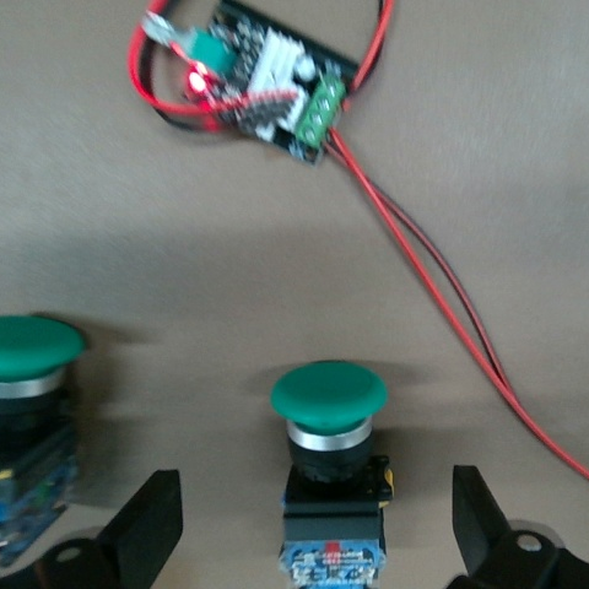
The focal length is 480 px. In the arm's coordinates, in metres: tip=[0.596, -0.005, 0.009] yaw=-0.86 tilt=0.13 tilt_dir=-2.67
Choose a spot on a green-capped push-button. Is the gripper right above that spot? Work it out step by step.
Green-capped push-button: pixel (329, 471)
Where the gripper would land: (318, 479)
Error right in the picture ≈ 0.004 m
Error up in the picture ≈ 0.007 m
Picture right, in the arm's axes = (cos(yaw), sin(yaw)) = (cos(-0.86), sin(-0.86)) = (0.652, -0.758)
Picture up, in the arm's axes = (-sin(yaw), cos(yaw)) = (0.758, 0.652)
Move = error right × picture right + error up × picture up = 0.004 × (0.652, -0.758) + 0.007 × (0.758, 0.652) = (0.008, 0.002) m
Target = tip + move = (0.596, -0.005) + (0.008, 0.002) = (0.604, -0.003) m
Distance to move = √(0.008² + 0.002²) = 0.008 m
Lined up (within 0.02 m)? 0.008 < 0.02, so yes
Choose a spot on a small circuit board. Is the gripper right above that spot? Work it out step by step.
Small circuit board: pixel (259, 81)
Where the gripper would land: (318, 479)
Error right in the picture ≈ -0.014 m
Error up in the picture ≈ 0.131 m
Picture right, in the arm's axes = (cos(yaw), sin(yaw)) = (cos(-0.86), sin(-0.86)) = (0.652, -0.758)
Picture up, in the arm's axes = (-sin(yaw), cos(yaw)) = (0.758, 0.652)
Move = error right × picture right + error up × picture up = -0.014 × (0.652, -0.758) + 0.131 × (0.758, 0.652) = (0.090, 0.096) m
Target = tip + move = (0.596, -0.005) + (0.090, 0.096) = (0.686, 0.091) m
Distance to move = √(0.090² + 0.096²) = 0.132 m
Lined up (within 0.02 m)? 0.132 ≥ 0.02, so no
